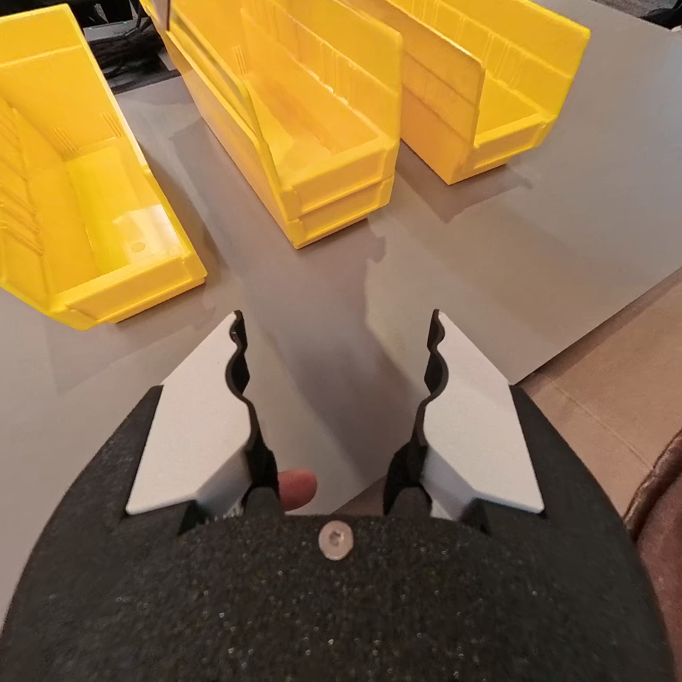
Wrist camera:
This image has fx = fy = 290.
Relative to the camera, the point at [604, 112] sits at a depth of 351 mm.
From where the picture was taken, the point at [454, 508] is about 67 mm away.
Seen from the camera, the point at [310, 219] lies at a depth of 227 mm.
The range from the camera to the point at [57, 83] is 291 mm.
In this image, the depth of the point at [147, 485] is roughly 62 mm.
The camera sees the point at [41, 502] at a depth of 181 mm.
